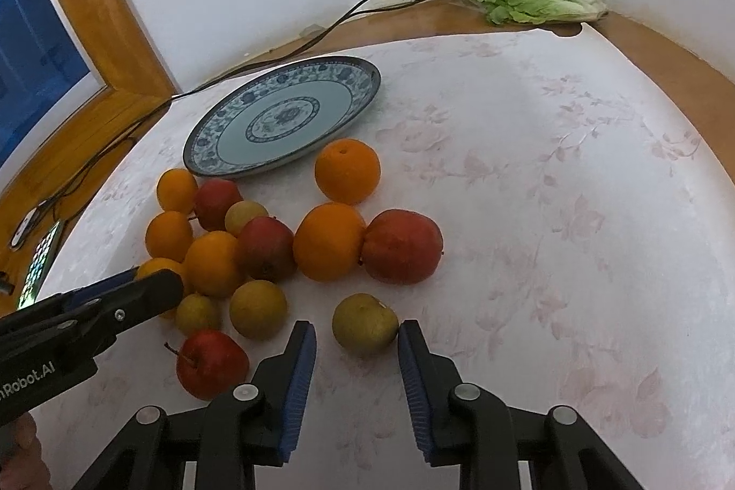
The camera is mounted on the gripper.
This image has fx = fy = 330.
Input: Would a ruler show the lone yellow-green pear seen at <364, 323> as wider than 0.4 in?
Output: Yes.
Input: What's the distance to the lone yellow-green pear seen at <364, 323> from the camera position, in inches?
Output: 4.7
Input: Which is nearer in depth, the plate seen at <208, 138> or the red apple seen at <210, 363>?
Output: red apple
